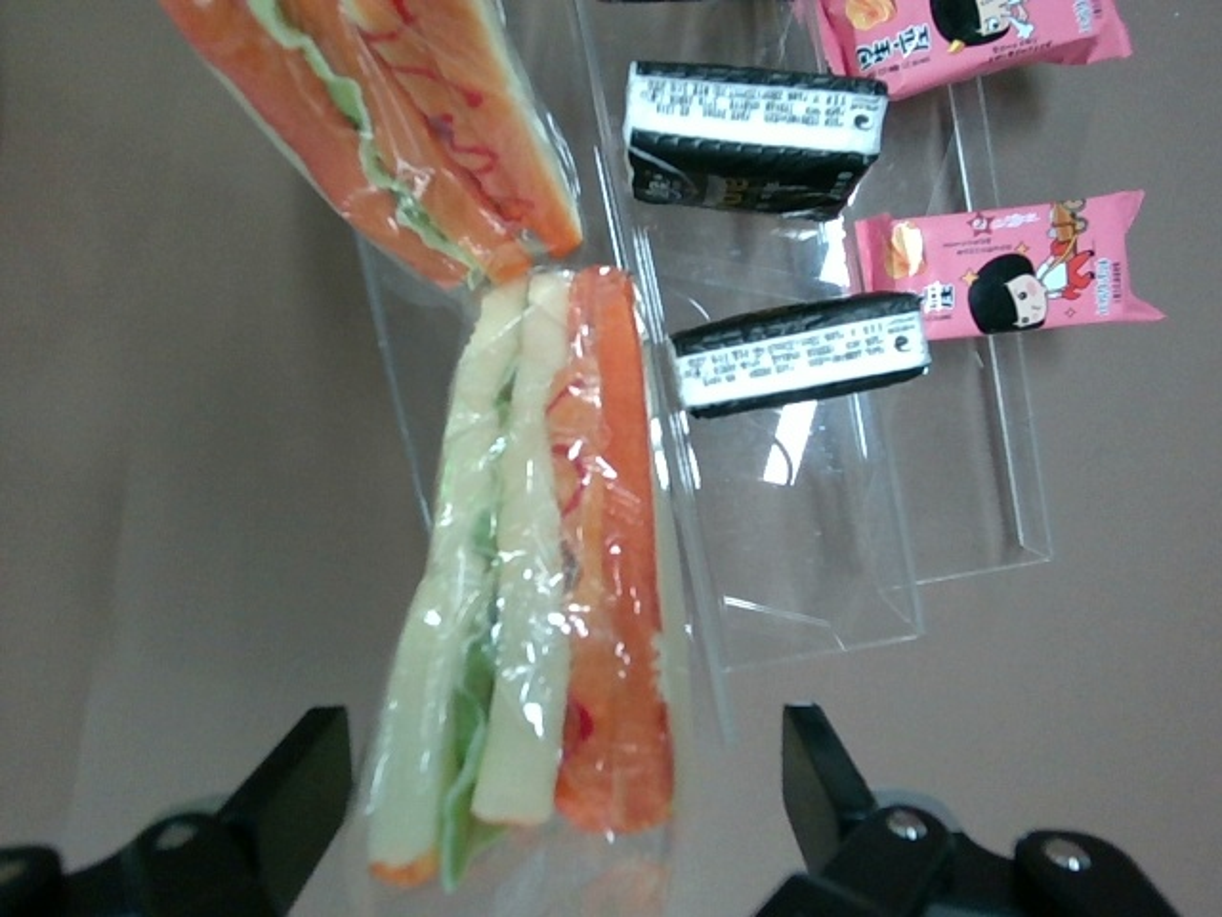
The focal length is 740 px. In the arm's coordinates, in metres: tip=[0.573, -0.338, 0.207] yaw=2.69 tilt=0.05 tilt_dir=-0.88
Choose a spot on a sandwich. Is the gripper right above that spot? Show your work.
Sandwich: at (535, 612)
Spot straight below the gripper: (573, 712)
Error right in the image ≈ -0.004 m
Error up in the image ≈ 0.027 m
Image right, in the arm's axes = (cos(yaw), sin(yaw)) = (cos(2.69), sin(2.69)) = (-0.900, 0.436)
Image up, in the arm's axes = (-sin(yaw), cos(yaw)) = (-0.436, -0.900)
Move = error right × image right + error up × image up = -0.004 × (-0.900, 0.436) + 0.027 × (-0.436, -0.900) = (-0.008, -0.026) m
Target = tip + move = (0.573, -0.338) + (-0.008, -0.026) = (0.565, -0.364) m
Distance to move = √((-0.008)² + (-0.026)²) = 0.027 m
Lined up (within 0.02 m)? 0.027 ≥ 0.02, so no
